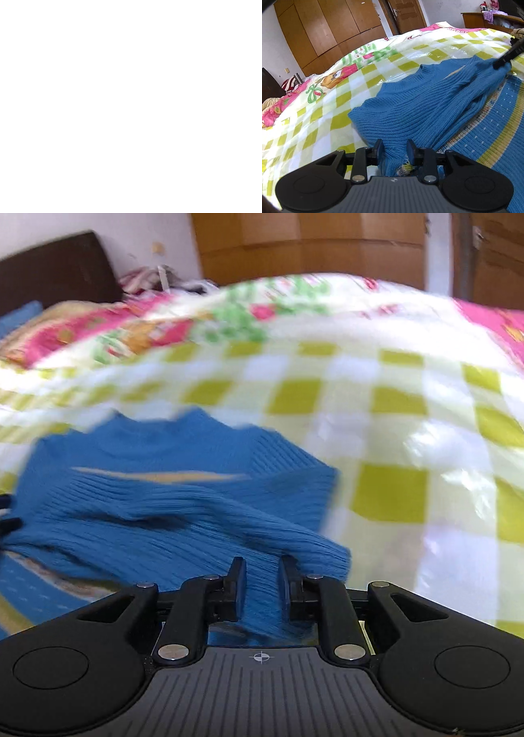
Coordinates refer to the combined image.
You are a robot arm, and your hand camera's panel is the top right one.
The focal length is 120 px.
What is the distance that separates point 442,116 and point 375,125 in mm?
102

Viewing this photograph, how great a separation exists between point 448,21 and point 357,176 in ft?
8.944

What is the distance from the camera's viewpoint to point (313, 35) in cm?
142.1

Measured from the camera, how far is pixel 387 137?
0.558ft

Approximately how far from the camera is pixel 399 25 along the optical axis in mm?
2085

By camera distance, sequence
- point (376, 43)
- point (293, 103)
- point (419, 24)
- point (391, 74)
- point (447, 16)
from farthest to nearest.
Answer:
1. point (419, 24)
2. point (447, 16)
3. point (376, 43)
4. point (293, 103)
5. point (391, 74)

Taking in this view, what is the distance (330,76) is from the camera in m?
0.509

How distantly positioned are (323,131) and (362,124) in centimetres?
13.0

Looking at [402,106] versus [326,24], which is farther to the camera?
[326,24]

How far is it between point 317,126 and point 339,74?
29.7 centimetres

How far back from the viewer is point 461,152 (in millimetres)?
128

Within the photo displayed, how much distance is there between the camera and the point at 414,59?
376mm

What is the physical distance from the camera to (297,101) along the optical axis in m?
0.446

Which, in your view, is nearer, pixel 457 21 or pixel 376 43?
pixel 376 43

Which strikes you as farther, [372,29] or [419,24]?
[419,24]

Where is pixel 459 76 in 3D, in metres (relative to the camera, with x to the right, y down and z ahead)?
(0.129, -0.074, 0.206)

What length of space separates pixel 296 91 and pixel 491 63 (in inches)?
52.24

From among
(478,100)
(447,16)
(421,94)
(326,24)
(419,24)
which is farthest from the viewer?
(419,24)

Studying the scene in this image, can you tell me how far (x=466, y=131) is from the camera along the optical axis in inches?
5.78

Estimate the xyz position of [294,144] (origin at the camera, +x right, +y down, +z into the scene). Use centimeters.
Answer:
(-30.4, 9.5, 27.4)

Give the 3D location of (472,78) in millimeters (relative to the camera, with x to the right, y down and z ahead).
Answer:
(155, -69, 196)

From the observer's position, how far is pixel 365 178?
59mm

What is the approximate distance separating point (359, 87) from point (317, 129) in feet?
0.580
